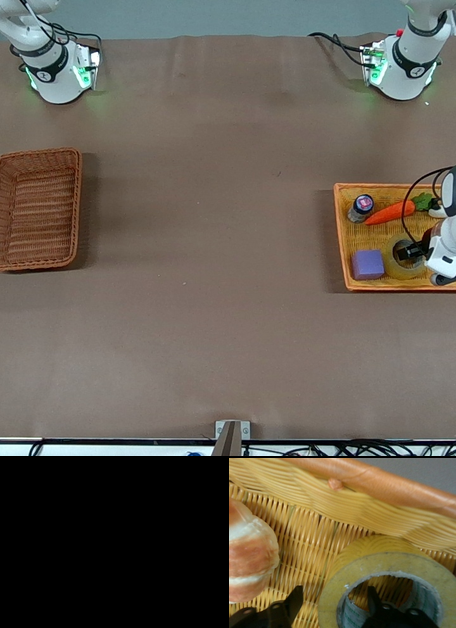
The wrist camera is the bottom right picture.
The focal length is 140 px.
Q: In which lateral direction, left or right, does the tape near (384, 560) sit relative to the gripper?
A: My answer: right.
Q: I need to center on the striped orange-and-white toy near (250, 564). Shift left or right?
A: Going by the photo, left.
